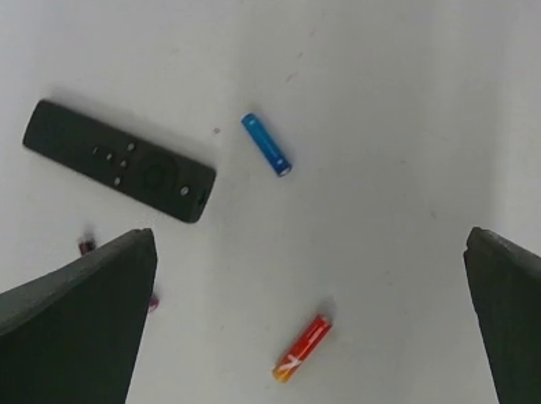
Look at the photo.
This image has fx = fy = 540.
Prompt: One person says the remote seen at (x=149, y=173) is left of the blue battery seen at (x=249, y=121) in the camera view; another says right. Which word did the mistaken person use: left or right?
Response: right

Prompt: Which side of the remote seen at (x=149, y=173), right or left in the camera view, faces away from the blue battery seen at (x=249, y=121)?
Response: left

